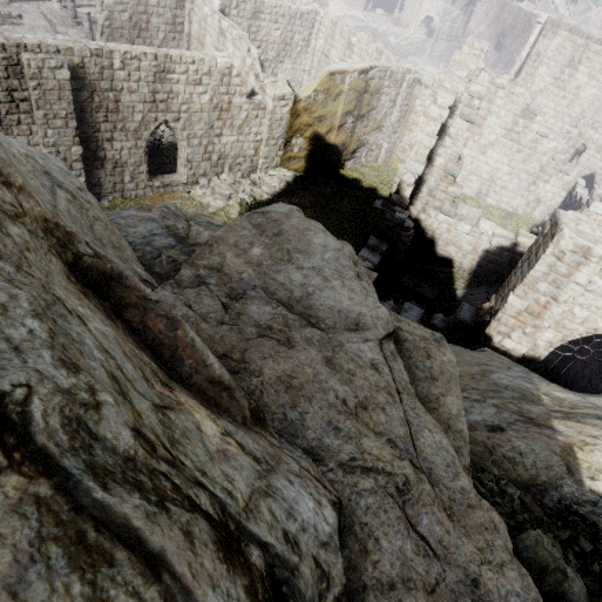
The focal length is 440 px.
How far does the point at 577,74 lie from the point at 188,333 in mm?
33253

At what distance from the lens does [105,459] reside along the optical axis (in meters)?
1.70

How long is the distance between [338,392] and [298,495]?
1.19m

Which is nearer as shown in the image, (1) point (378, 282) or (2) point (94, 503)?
(2) point (94, 503)

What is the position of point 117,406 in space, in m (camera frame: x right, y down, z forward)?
(-0.75, 0.44, 1.92)

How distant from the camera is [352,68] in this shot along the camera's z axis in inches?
936

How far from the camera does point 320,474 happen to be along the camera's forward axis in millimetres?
3002

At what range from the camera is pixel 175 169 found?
24.8 meters

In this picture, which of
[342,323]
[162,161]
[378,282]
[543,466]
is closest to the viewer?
[342,323]

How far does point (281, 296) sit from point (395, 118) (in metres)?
27.0

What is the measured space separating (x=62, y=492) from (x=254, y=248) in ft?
12.5

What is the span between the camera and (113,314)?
3205 millimetres

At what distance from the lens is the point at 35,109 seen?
17282mm

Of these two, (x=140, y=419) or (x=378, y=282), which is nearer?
(x=140, y=419)

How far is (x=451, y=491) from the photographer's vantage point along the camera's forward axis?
3.29 metres

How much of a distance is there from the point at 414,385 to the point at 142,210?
18.6 feet

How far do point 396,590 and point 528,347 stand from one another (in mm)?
10633

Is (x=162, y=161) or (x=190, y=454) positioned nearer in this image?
(x=190, y=454)

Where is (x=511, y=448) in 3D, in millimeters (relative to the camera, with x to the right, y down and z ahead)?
(2810, 1964, 5540)

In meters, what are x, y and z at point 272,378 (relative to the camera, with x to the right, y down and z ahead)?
(-0.21, 0.63, 3.58)

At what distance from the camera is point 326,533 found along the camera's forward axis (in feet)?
8.20

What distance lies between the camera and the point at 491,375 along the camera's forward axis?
7.44 m

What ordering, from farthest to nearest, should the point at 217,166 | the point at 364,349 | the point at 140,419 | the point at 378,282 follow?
the point at 217,166 → the point at 378,282 → the point at 364,349 → the point at 140,419
